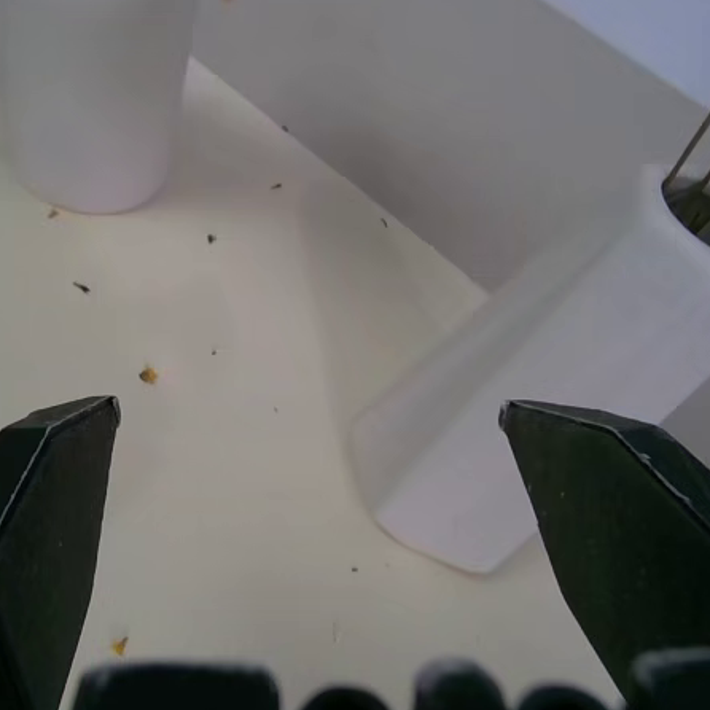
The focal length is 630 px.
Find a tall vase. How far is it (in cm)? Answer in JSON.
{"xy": [94, 43], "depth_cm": 23.0}
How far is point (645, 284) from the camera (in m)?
0.154
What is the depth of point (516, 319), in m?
0.185
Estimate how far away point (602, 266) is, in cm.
16.1
